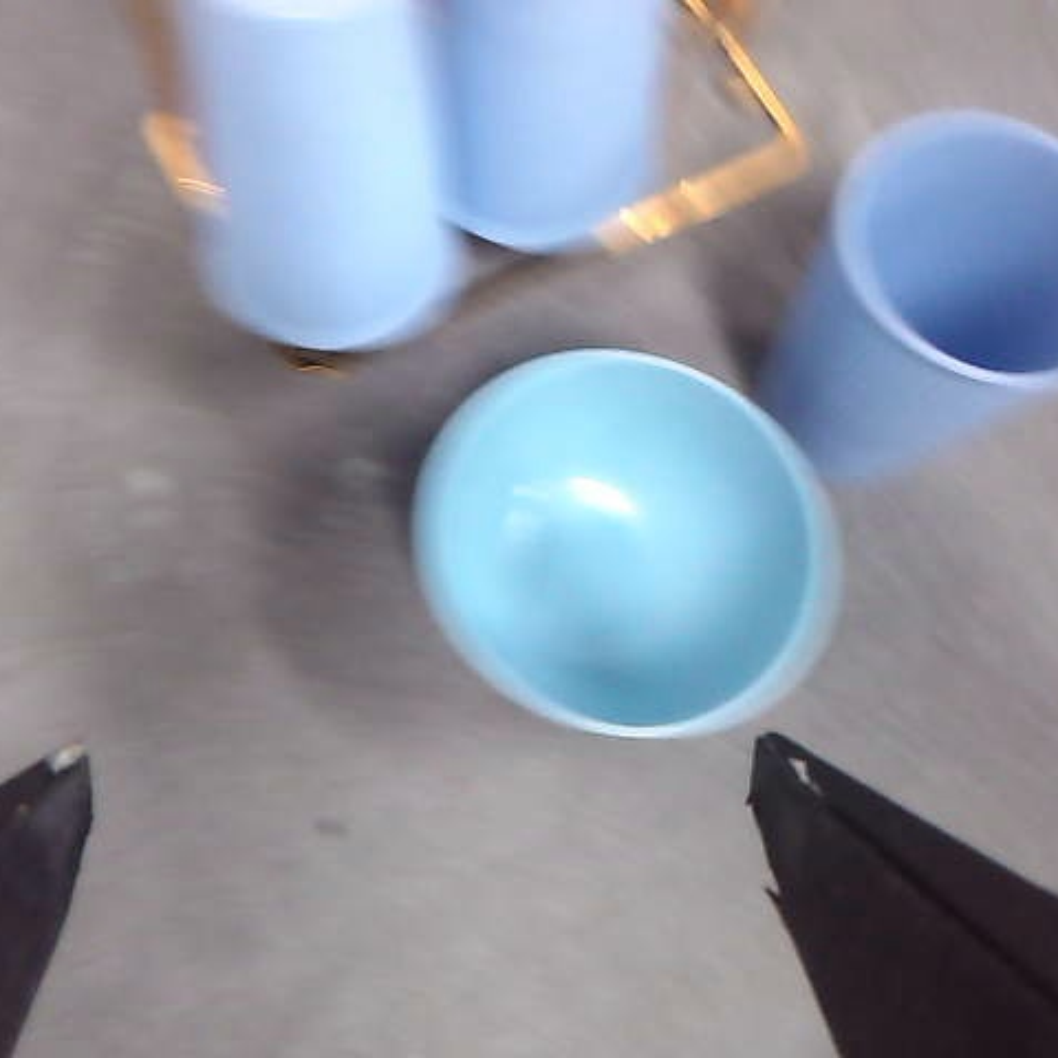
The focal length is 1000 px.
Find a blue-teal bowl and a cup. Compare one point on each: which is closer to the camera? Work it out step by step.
Blue-teal bowl: at (624, 541), depth: about 34.6 cm
Cup: at (327, 241), depth: about 29.3 cm
Compare the depths: 29.3 < 34.6
Closer to the camera: cup
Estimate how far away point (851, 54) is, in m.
0.433
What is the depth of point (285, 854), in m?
0.326
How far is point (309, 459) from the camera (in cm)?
37.0
